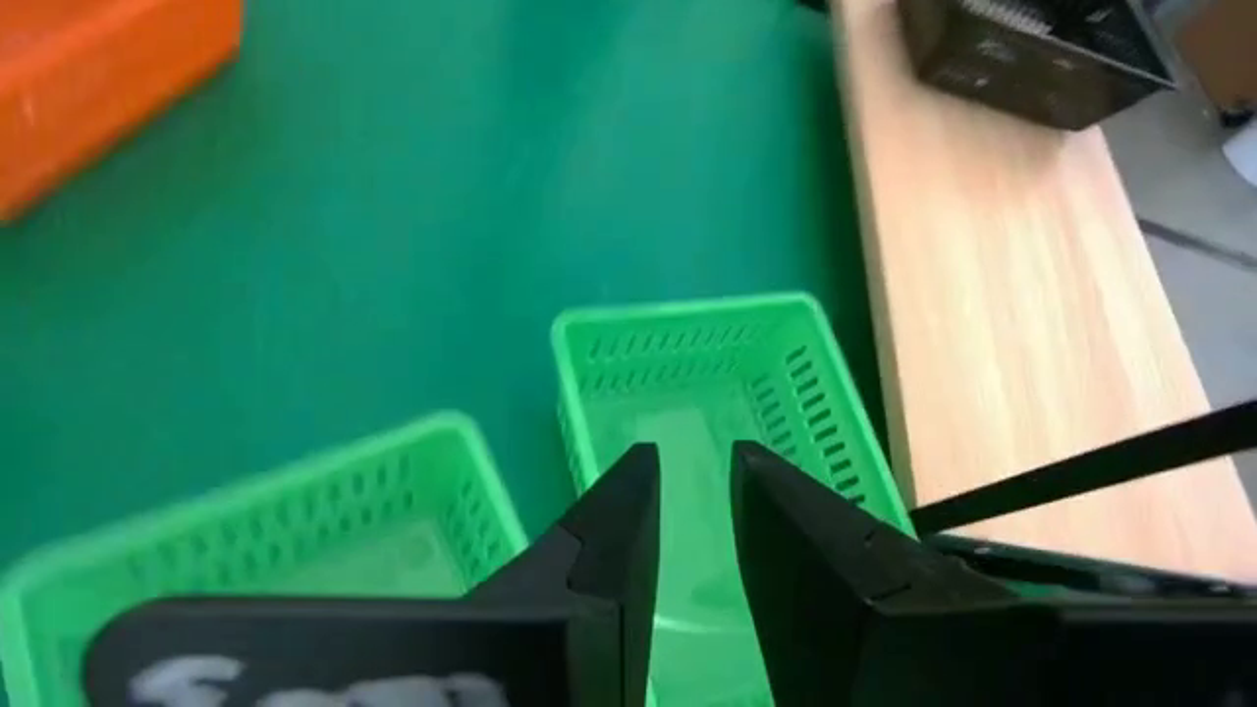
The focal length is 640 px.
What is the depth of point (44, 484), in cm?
19.9
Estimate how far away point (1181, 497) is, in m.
0.29
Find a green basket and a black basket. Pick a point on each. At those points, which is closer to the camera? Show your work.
Green basket: at (692, 376), depth ≈ 27.9 cm
Black basket: at (1057, 59), depth ≈ 35.0 cm
Compare the depths: 27.9 < 35.0
Answer: green basket
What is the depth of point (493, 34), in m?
0.35
